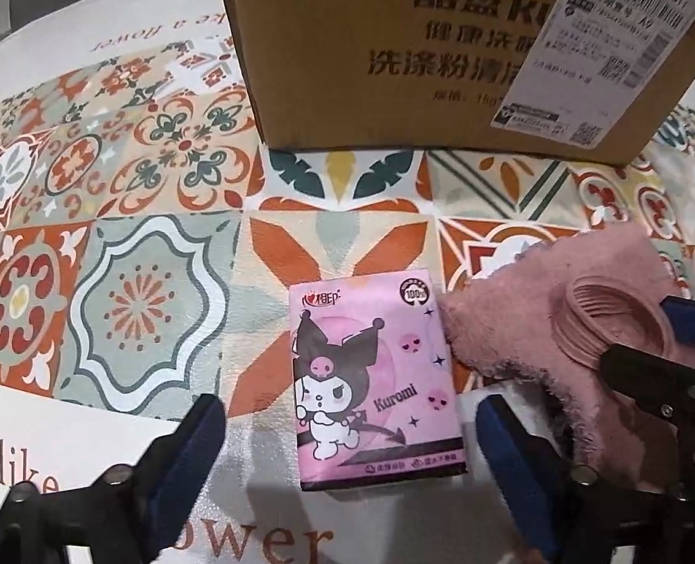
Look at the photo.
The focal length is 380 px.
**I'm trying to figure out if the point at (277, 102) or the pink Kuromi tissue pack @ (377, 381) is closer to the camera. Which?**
That would be the pink Kuromi tissue pack @ (377, 381).

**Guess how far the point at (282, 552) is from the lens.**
Approximately 11.4 cm.

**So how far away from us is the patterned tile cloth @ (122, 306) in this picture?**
It's about 15.5 cm away.

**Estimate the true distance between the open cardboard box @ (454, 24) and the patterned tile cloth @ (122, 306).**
My estimate is 18.8 cm.

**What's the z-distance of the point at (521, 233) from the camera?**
That's 17.1 cm.

